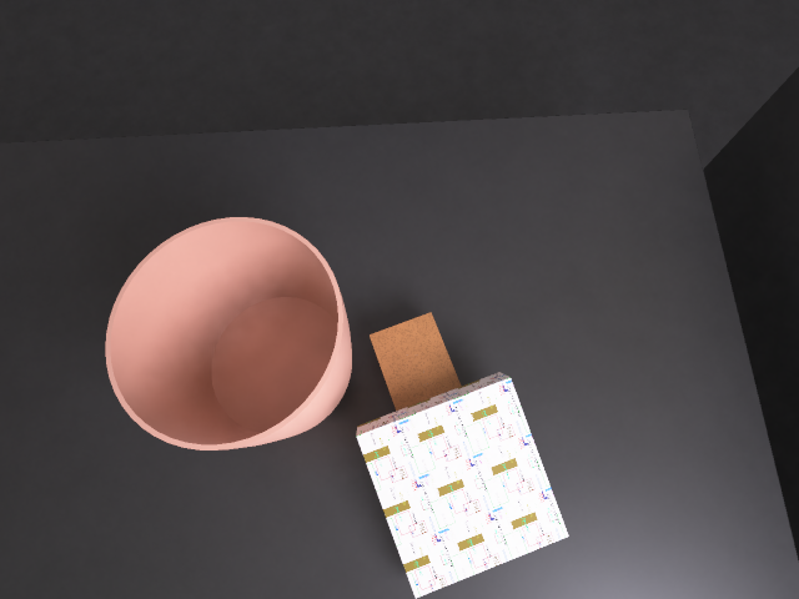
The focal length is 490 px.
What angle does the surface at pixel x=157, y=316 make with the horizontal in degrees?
85
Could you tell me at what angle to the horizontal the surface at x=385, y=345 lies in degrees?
0
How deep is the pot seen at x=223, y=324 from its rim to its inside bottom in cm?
18.6
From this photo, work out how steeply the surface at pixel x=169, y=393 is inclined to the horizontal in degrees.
84
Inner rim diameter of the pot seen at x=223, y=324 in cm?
22.2
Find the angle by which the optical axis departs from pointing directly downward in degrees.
19
